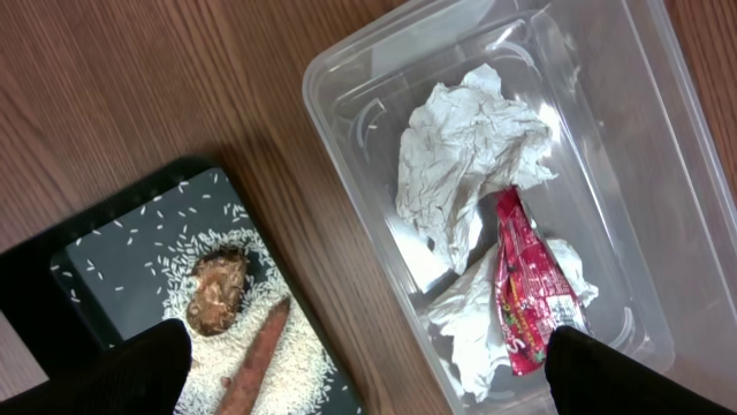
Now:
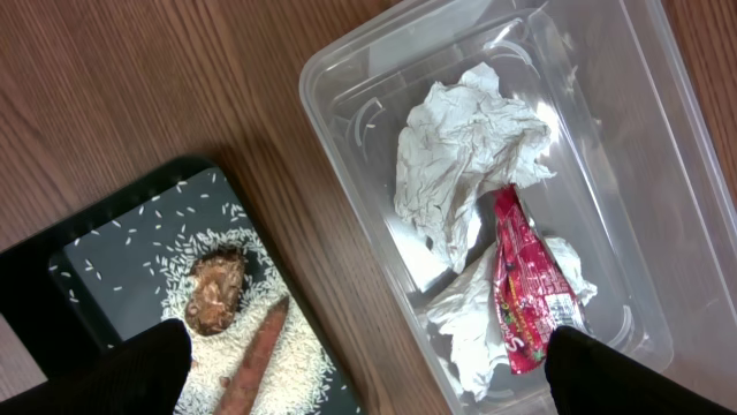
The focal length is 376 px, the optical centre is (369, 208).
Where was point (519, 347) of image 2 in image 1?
[521, 348]
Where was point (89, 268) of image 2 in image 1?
[90, 267]
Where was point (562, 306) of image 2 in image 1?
[563, 307]
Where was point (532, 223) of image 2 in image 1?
[534, 224]
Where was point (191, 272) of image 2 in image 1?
[193, 272]
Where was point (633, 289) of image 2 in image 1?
[635, 291]
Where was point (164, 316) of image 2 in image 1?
[165, 316]
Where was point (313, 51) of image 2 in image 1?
[316, 51]
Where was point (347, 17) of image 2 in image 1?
[349, 18]
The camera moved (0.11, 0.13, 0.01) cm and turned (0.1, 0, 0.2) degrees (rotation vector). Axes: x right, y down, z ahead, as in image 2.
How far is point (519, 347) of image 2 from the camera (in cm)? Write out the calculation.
Match in image 1: (521, 348)
Lens distortion: small
Without the rotation = (521, 348) rotated by (-0.1, 0, -0.2) degrees = (522, 348)
Shift in x = 522 − 519 = 3 px, too small to triangulate
Depth ≈ 27.5 cm
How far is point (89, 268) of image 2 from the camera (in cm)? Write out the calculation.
Match in image 1: (90, 267)
Lens distortion: small
Without the rotation = (90, 267) rotated by (-0.1, 0, -0.2) degrees = (90, 269)
Shift in x = 90 − 89 = 1 px, too small to triangulate
Depth ≈ 29.7 cm
